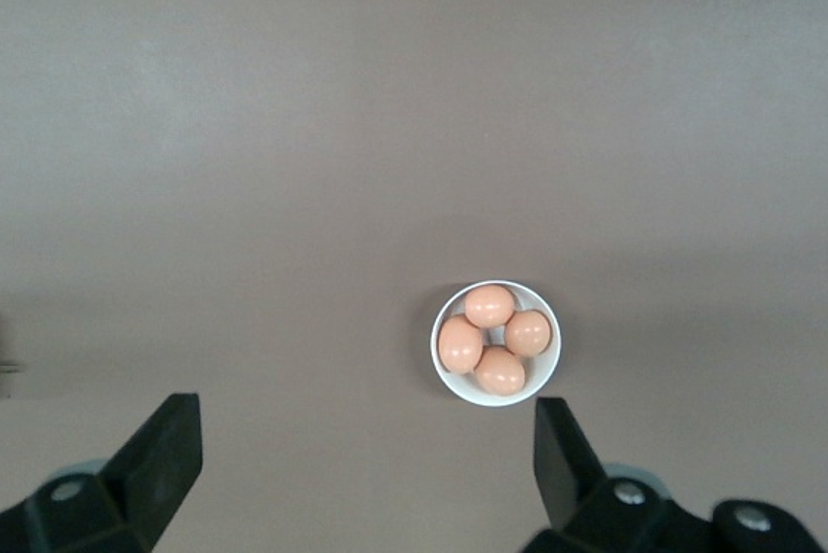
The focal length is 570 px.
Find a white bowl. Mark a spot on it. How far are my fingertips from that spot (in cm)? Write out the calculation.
Where the fingertips would meet: pixel (372, 409), depth: about 16.4 cm
White bowl: pixel (539, 367), depth: about 53.7 cm
Ahead = object depth - fingertip depth = 53.7 - 16.4 = 37.3 cm
Right of the fingertips: about 13.4 cm
Down from the fingertips: about 9.7 cm
Distance = sqrt(ahead^2 + right^2 + down^2) = sqrt(37.3^2 + 13.4^2 + 9.7^2) = 40.8 cm
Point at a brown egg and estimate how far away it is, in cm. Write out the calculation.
Position in the image: (500, 372)
Edges: (479, 362), (524, 384)
Size in pixels = sqrt((524 - 479)^2 + (384 - 362)^2) = 50 px
True size: about 4.5 cm
Distance from the camera = focal length * true size / size in pixels = 570 * 4.5 / 50 = 51.3 cm
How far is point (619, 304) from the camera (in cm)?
56.7
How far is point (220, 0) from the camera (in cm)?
54.2
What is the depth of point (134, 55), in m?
0.547
